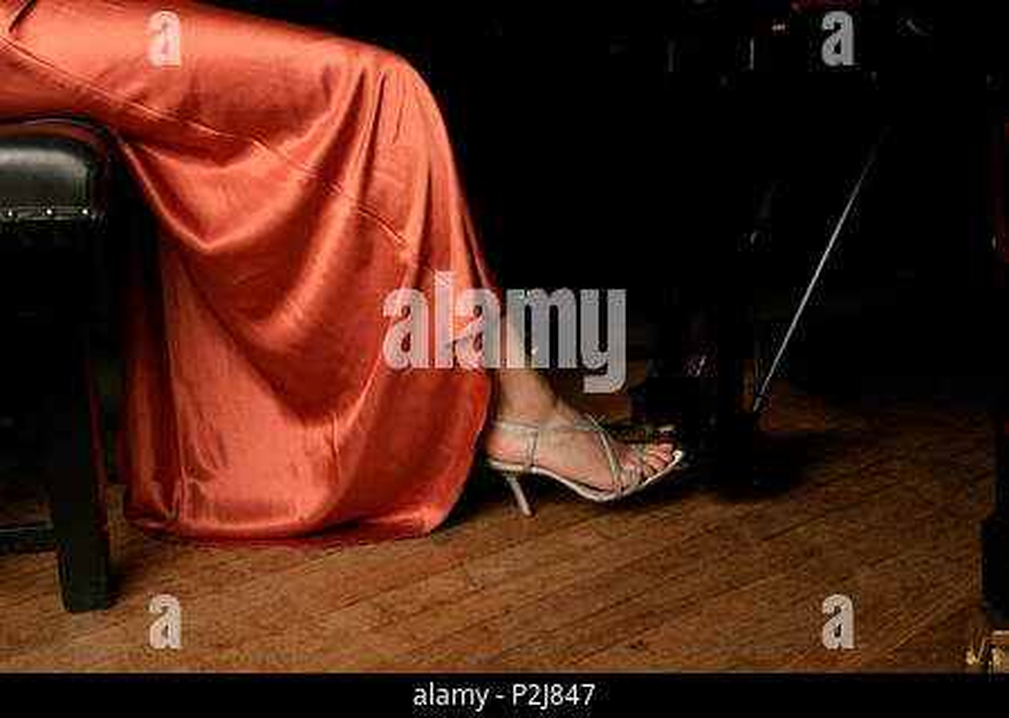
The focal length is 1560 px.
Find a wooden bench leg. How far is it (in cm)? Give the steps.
Pixel: (75, 472)
Opposite edges: (63, 326), (86, 609)
Apparent span = sqrt((86 - 63)^2 + (609 - 326)^2) = 284 px
Real span ≈ 30.4 cm
Depth = focal length * real span / apparent span = 1560 * 30.4 / 284 = 167.0 cm
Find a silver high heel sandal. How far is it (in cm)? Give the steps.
Pixel: (572, 483)
Opposite edges: (487, 458), (684, 467)
Apparent span = sqrt((684 - 487)^2 + (467 - 458)^2) = 197 px
Real span ≈ 24.1 cm
Depth = focal length * real span / apparent span = 1560 * 24.1 / 197 = 190.8 cm
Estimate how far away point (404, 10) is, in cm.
238.3
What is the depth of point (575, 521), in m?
1.906
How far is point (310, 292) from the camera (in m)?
1.794
